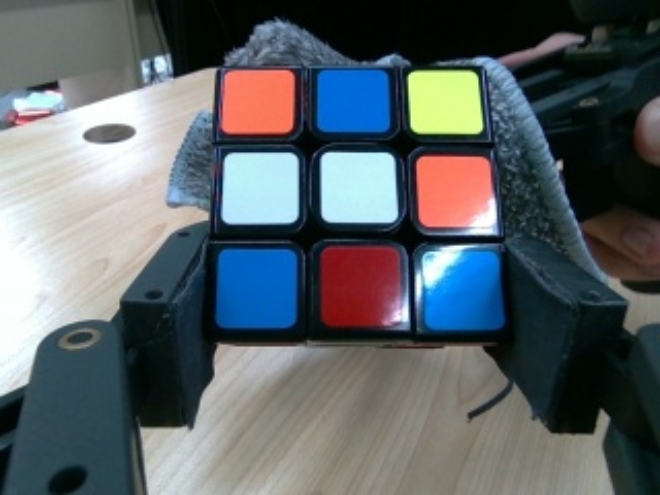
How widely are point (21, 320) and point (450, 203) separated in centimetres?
24.0

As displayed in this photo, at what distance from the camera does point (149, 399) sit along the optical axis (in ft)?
0.238

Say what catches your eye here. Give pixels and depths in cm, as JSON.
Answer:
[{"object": "multicoloured plastic puzzle cube", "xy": [357, 201], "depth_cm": 9.0}]

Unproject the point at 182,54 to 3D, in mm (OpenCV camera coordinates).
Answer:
(-477, -623, 1415)

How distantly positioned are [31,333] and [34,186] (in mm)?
167

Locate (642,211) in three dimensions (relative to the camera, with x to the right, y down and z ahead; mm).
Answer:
(124, -14, 184)

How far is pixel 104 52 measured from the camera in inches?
65.01

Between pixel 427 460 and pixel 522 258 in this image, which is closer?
pixel 522 258

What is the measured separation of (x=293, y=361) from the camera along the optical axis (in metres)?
0.227

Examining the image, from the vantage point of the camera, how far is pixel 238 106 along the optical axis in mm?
94

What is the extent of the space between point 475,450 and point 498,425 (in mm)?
19

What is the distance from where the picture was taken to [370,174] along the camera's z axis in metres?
0.092

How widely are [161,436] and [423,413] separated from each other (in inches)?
4.66

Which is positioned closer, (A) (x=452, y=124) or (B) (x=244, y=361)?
(A) (x=452, y=124)

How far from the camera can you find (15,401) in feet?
0.205

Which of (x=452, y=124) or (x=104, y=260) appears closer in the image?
(x=452, y=124)

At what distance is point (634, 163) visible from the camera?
6.79 inches

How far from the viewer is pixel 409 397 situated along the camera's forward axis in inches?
8.55
